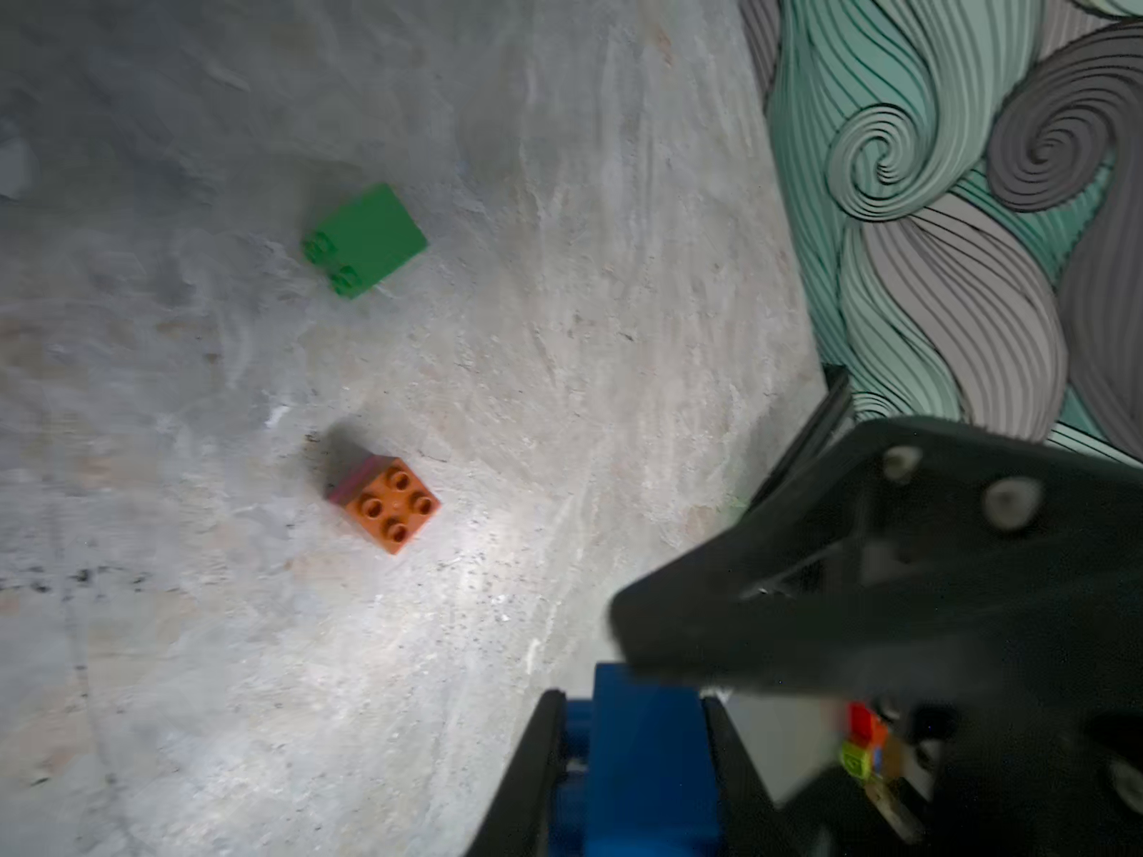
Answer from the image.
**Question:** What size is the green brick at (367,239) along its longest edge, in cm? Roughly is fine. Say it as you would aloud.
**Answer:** Five centimetres

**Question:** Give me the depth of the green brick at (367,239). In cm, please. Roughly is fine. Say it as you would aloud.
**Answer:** Twenty-three centimetres

